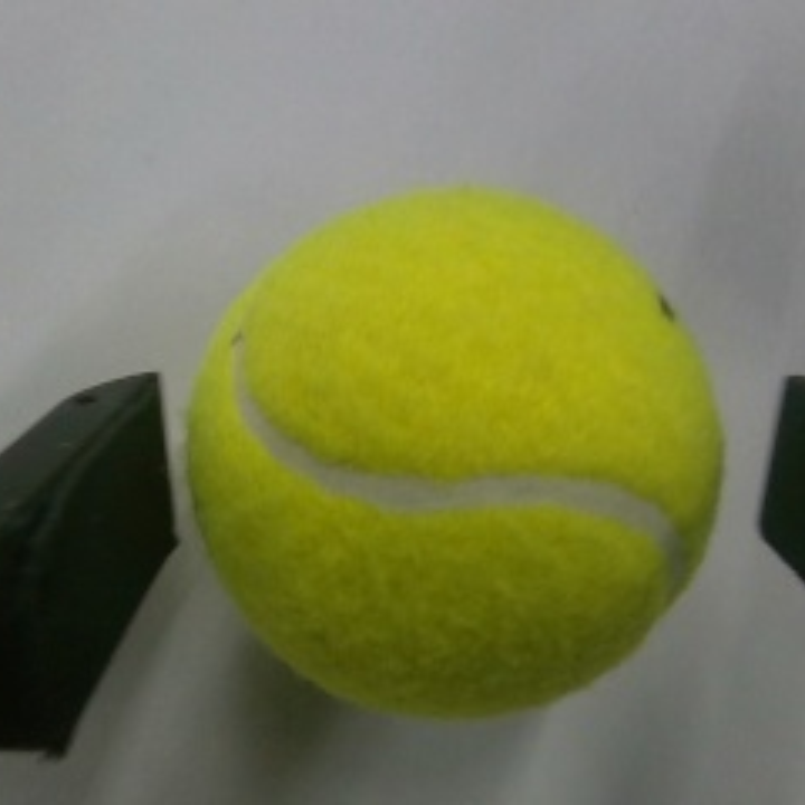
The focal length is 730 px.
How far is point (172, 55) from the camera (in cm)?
15.1
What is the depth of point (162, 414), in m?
0.092
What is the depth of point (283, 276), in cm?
7.1
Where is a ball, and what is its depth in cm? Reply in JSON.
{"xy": [454, 454], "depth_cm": 6.6}
